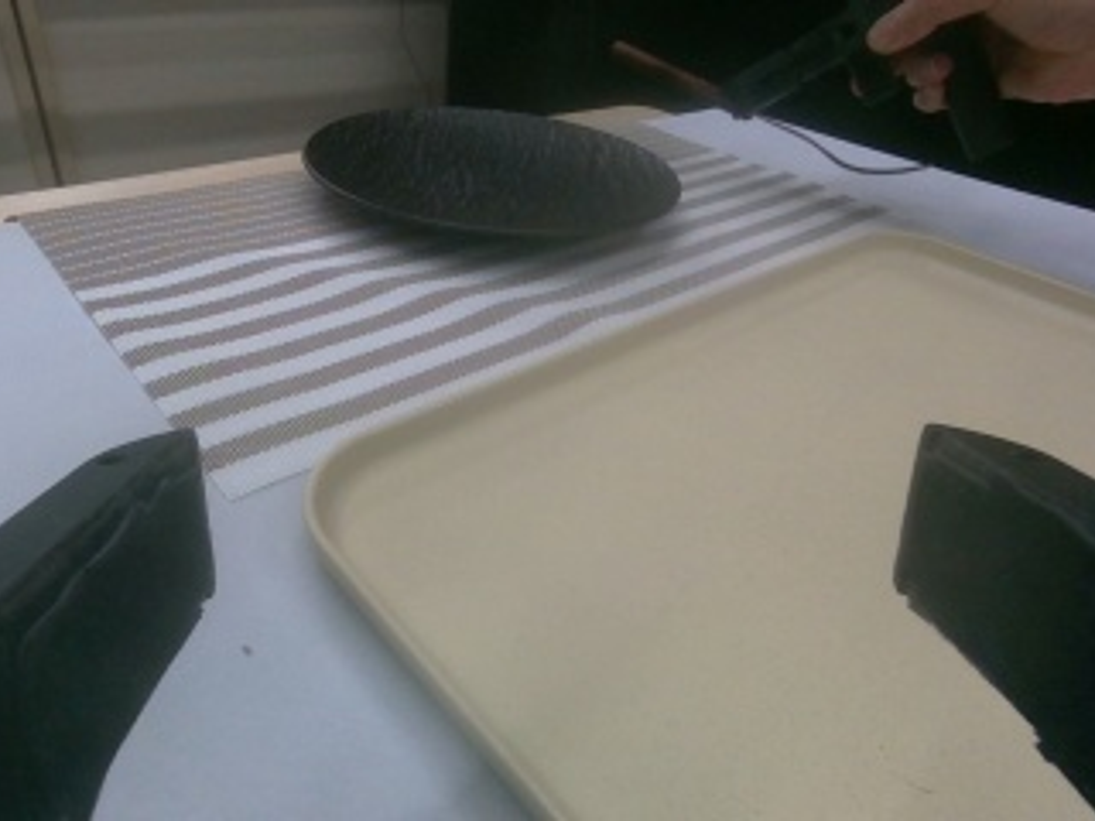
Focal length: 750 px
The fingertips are eight centimetres off the table.
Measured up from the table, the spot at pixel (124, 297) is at zero centimetres.
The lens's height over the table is fifteen centimetres.
